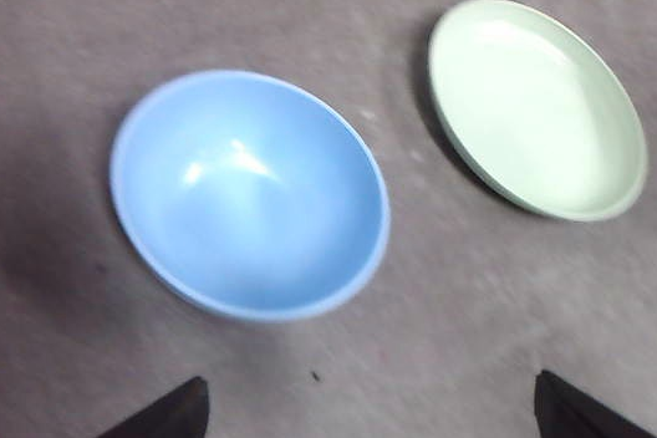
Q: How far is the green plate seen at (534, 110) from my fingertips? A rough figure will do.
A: 40 centimeters
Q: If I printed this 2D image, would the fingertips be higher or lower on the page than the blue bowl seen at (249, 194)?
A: Lower
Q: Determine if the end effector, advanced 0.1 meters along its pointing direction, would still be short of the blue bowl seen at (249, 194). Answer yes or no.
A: Yes
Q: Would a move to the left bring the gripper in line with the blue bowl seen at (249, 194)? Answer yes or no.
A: Yes
